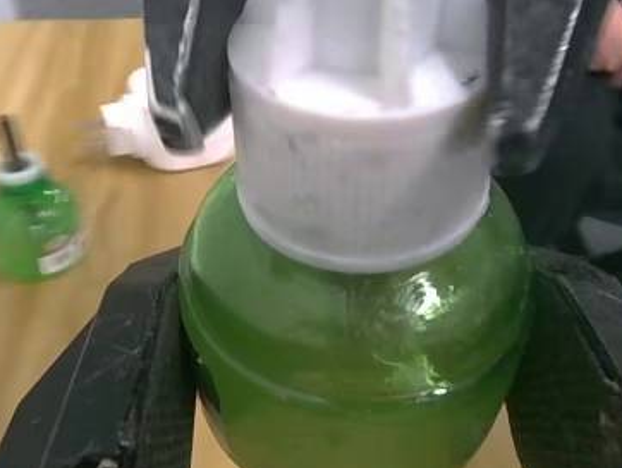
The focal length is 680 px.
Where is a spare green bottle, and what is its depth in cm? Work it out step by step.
Location: (30, 219)
Edge pixels: (3, 114), (44, 279)
Span in pixels = √((44 − 3)² + (279 − 114)²) = 170 px
True span ≈ 8.0 cm
Distance from the camera = focal length × true span / span in pixels = 680 × 8.0 / 170 = 32.0 cm
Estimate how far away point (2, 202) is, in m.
0.309
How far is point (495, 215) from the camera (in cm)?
6.9
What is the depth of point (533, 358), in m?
0.077
